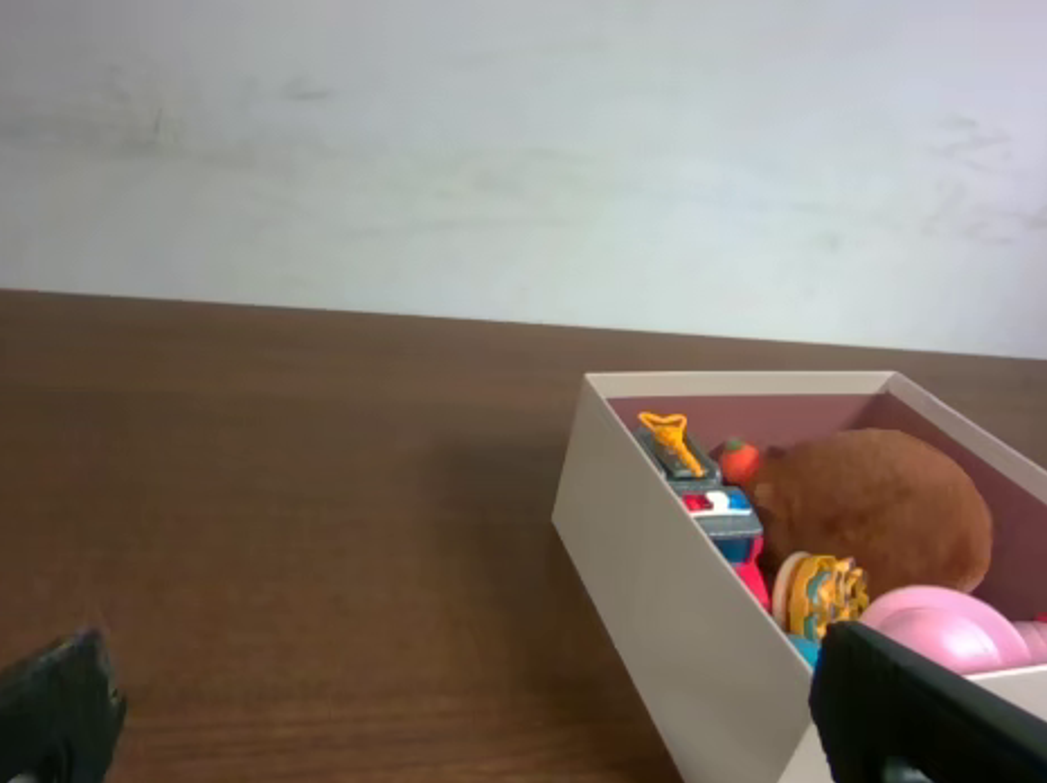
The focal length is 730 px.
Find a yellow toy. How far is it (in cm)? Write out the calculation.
Location: (818, 597)
Endpoints: (775, 591), (867, 604)
Size in pixels = sqrt((867 - 775)**2 + (604 - 591)**2) = 93 px
Physical size ~ 4.0 cm
Distance from the camera = focal length * physical size / size in pixels = 730 * 4.0 / 93 = 31.4 cm
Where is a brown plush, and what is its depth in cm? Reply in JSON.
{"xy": [863, 496], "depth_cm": 33.5}
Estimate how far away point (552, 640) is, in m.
0.33
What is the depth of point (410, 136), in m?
0.56
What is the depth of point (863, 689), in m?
0.09
